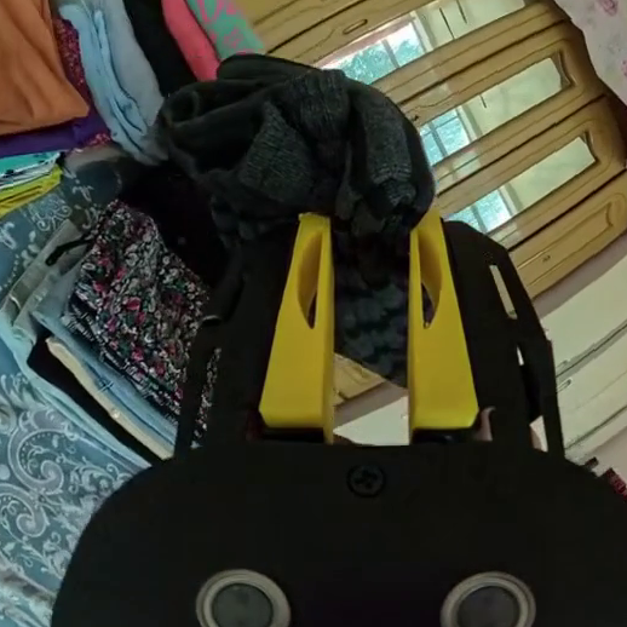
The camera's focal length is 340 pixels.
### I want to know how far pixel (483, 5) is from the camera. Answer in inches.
From the viewpoint of this photo, pixel (483, 5) is 34.9 inches away.

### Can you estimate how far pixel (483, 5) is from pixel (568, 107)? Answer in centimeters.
The vector from pixel (568, 107) to pixel (483, 5) has a length of 66.5 centimeters.

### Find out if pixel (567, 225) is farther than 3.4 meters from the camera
no

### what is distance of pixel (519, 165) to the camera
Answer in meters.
Looking through the camera, pixel (519, 165) is about 1.323 meters away.

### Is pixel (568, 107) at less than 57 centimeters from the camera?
no

